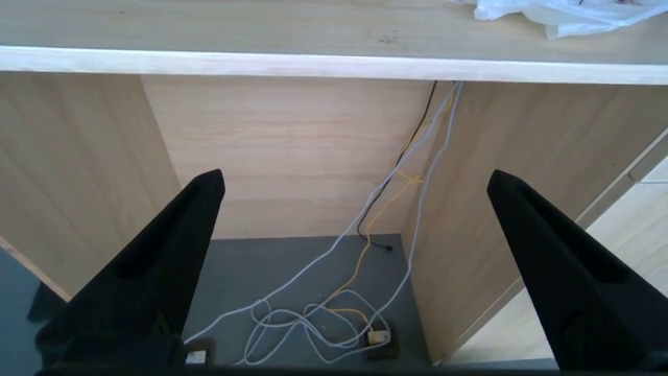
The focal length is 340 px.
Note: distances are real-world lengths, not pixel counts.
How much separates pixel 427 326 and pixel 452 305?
0.205 metres

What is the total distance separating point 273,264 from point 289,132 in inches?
19.44

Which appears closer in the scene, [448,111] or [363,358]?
[448,111]

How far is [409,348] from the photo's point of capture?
1.058m

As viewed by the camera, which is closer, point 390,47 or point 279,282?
point 390,47

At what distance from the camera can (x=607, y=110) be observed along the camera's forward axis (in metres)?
0.460

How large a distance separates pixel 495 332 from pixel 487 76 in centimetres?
69.6

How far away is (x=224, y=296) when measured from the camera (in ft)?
3.640

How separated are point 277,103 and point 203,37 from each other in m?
0.602

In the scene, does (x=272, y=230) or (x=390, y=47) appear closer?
(x=390, y=47)

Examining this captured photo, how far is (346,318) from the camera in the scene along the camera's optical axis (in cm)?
109.7

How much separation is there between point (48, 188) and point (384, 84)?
0.683m

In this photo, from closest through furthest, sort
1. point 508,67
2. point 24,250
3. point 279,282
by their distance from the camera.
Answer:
point 508,67
point 24,250
point 279,282

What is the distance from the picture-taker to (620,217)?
463 millimetres

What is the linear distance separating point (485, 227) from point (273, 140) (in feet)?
1.858

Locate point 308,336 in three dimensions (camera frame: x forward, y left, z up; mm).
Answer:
(1057, 86, -431)

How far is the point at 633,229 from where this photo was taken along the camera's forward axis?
48.3cm

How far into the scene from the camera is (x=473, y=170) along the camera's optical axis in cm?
78.6

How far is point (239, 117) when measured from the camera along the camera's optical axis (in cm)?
87.1

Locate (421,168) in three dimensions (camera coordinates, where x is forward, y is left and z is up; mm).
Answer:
(1036, -253, 79)

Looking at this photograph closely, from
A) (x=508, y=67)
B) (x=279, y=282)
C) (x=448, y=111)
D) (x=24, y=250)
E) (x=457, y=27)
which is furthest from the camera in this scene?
(x=279, y=282)

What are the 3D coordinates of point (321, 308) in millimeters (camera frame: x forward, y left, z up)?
(1108, 46, -362)

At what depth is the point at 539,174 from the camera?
1.924ft
